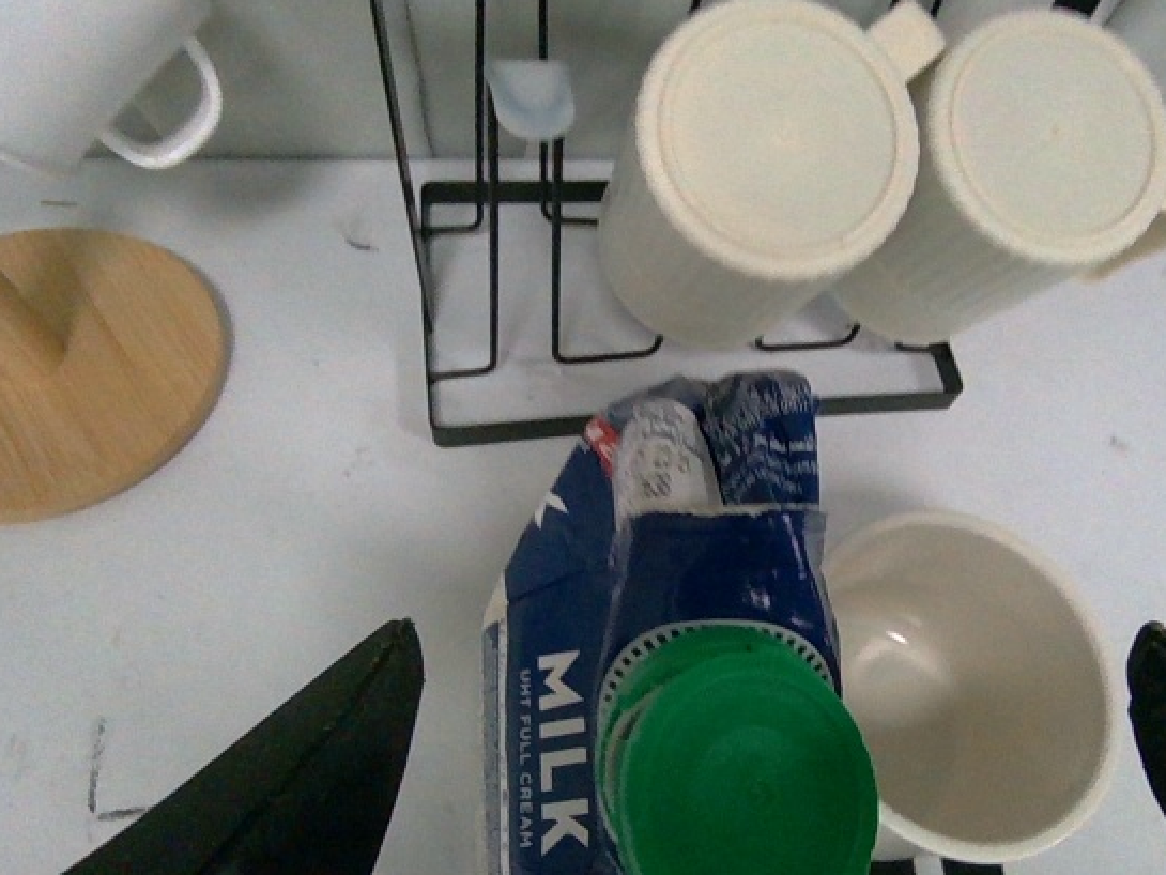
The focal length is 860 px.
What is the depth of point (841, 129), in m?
0.218
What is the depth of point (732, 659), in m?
0.092
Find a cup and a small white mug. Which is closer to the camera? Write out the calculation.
Cup: at (980, 672), depth ≈ 29.2 cm
Small white mug: at (93, 41), depth ≈ 22.3 cm
Depths: 22.3 < 29.2
Answer: small white mug
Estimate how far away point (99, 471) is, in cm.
29.4
